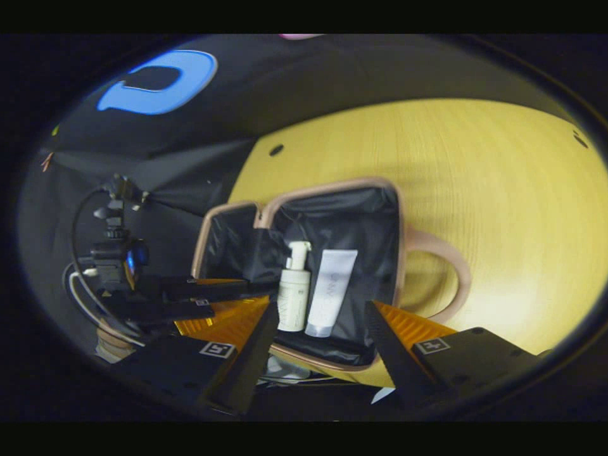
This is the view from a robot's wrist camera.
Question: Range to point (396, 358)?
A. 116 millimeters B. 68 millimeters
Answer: B

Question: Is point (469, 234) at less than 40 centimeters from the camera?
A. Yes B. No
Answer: A

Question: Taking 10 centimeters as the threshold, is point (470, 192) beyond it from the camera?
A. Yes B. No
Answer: A

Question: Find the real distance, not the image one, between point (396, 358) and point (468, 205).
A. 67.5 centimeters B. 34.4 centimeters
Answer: B

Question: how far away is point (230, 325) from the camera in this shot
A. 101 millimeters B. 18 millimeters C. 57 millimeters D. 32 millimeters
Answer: A

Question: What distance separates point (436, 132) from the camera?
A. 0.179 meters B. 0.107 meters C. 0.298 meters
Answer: C

